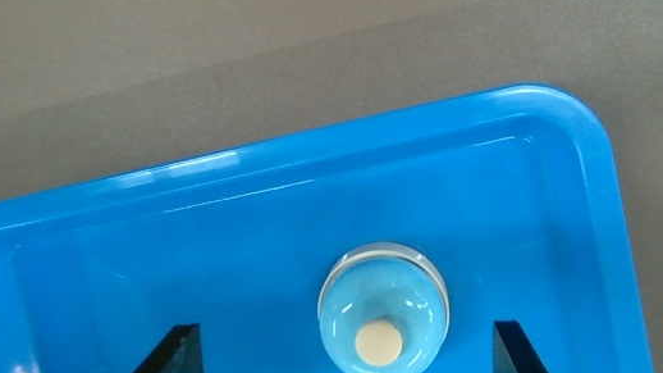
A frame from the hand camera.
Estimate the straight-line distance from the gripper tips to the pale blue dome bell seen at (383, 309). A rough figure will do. 6cm
